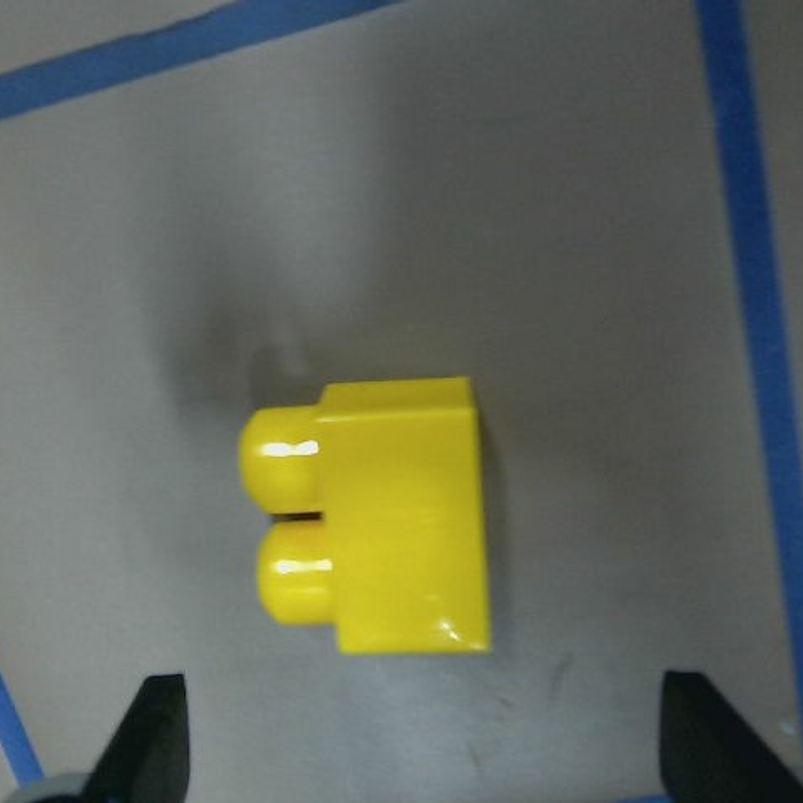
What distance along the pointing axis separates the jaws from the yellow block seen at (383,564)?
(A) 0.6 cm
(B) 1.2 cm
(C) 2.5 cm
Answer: (C)
